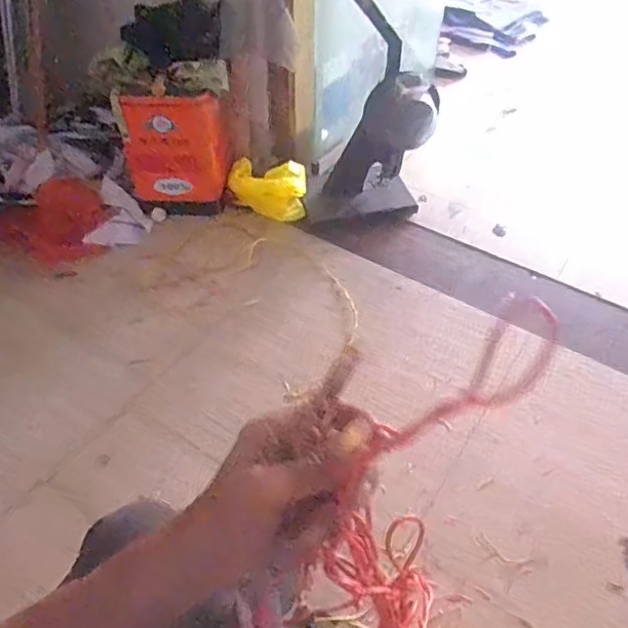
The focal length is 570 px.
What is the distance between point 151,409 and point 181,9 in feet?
2.983

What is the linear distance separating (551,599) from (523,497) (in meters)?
0.169

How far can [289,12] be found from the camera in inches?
52.41

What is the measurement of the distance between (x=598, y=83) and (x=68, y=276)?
2073 millimetres

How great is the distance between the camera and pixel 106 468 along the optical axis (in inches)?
44.30

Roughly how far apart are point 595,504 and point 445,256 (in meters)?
0.683

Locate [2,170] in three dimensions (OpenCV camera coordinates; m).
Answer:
(-0.811, -0.373, 1.497)

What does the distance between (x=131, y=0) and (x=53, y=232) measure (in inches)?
22.53

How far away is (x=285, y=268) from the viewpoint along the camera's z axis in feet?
4.889

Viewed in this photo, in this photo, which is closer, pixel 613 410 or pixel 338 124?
pixel 613 410

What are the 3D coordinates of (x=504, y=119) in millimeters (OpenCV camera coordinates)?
(662, -677, 1999)

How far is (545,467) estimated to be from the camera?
1.050m

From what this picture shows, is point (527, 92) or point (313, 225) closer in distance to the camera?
point (313, 225)

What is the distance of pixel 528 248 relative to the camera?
1447 millimetres

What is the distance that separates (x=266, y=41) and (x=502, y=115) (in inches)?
40.30

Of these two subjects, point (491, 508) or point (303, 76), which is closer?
point (491, 508)

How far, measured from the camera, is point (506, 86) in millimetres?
2193

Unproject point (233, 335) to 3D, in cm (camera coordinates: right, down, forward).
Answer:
(-18.7, 4.9, 133.5)

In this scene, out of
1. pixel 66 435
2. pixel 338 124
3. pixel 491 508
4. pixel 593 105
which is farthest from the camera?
pixel 593 105

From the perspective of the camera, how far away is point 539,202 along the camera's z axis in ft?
5.637

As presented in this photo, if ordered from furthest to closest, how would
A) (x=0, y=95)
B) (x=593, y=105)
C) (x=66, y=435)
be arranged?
(x=593, y=105), (x=0, y=95), (x=66, y=435)

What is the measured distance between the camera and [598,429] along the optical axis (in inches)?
43.91

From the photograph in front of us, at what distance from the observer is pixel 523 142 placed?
1.954 meters
